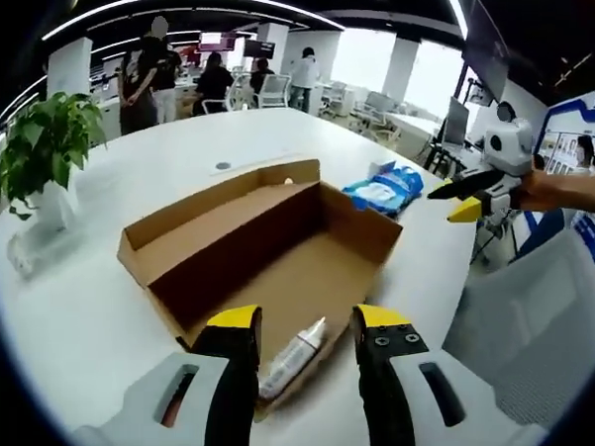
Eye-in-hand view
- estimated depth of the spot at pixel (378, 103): 367.4 cm.
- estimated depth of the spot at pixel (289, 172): 37.4 cm.
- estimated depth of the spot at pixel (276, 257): 31.2 cm.
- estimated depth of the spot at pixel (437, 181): 66.5 cm.
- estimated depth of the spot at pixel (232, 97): 245.1 cm.
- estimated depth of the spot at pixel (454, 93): 65.1 cm.
